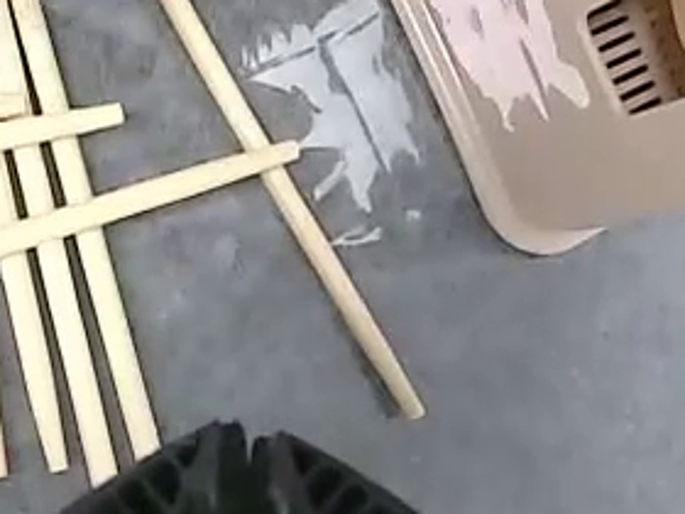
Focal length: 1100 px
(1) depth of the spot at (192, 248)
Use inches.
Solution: 9.5 in
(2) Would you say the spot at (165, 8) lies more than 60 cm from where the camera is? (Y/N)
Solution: N
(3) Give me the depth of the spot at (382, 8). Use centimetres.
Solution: 26.9 cm
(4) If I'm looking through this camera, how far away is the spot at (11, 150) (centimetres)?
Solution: 22.5 cm
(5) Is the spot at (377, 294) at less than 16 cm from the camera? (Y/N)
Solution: N
